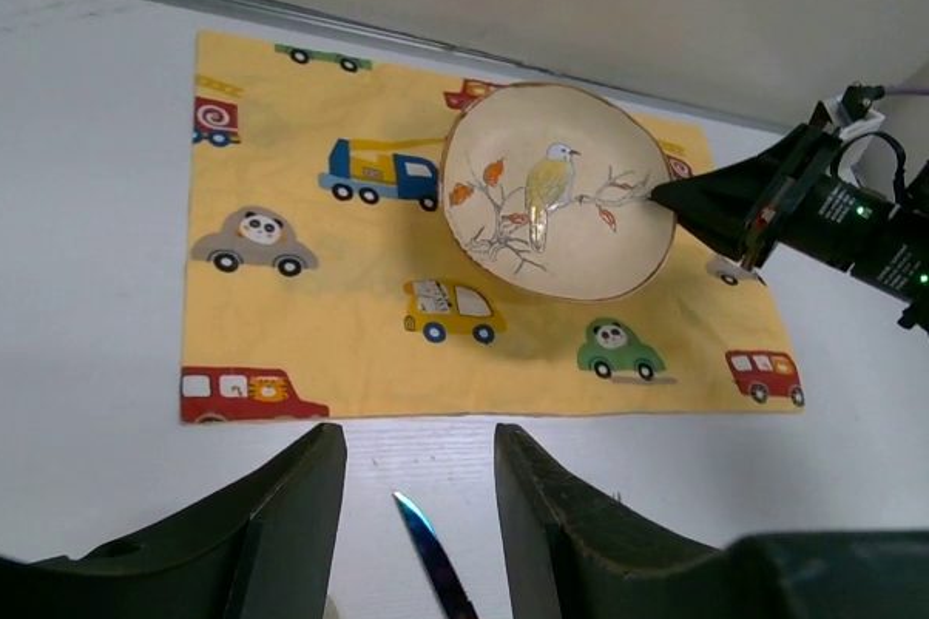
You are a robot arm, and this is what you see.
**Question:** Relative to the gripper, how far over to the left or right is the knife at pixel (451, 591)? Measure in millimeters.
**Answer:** 14 mm to the right

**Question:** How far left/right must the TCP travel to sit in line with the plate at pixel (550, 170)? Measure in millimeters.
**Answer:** 98 mm to the right

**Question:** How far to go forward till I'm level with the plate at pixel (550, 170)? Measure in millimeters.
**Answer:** 356 mm

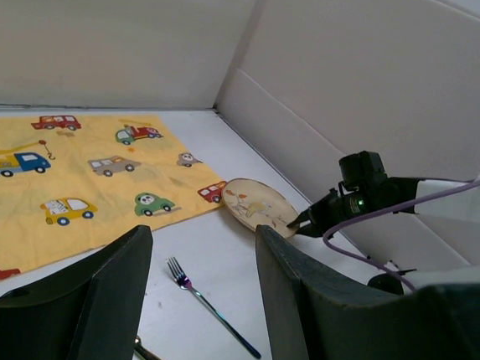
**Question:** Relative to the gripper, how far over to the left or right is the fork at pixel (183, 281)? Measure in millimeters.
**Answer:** 45 mm to the left

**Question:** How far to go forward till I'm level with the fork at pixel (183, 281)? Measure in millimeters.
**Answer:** 147 mm

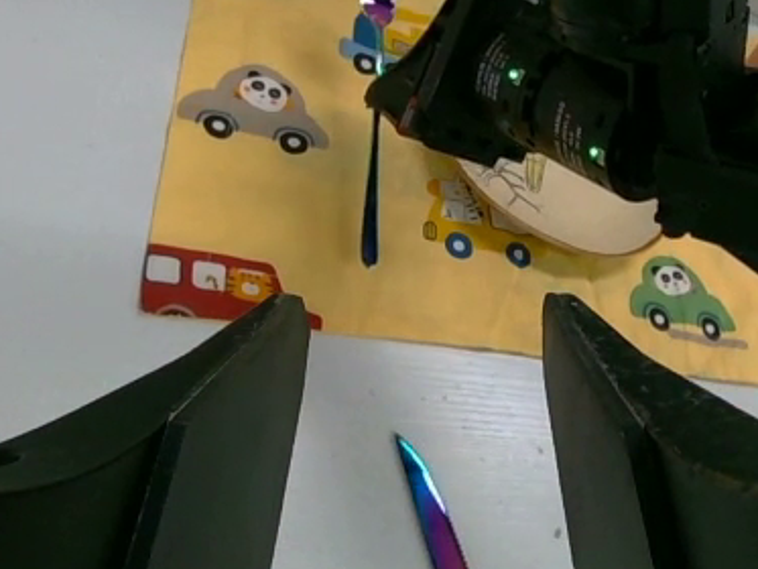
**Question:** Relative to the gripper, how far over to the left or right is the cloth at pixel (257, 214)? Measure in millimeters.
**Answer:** 106 mm to the left

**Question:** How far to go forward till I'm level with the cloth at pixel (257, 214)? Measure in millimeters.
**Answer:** 212 mm

